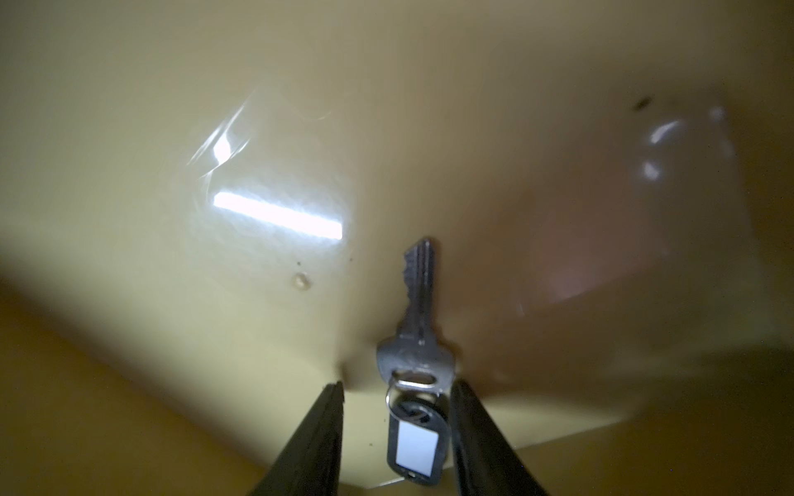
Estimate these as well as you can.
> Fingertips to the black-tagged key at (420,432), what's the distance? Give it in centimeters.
1.4 cm
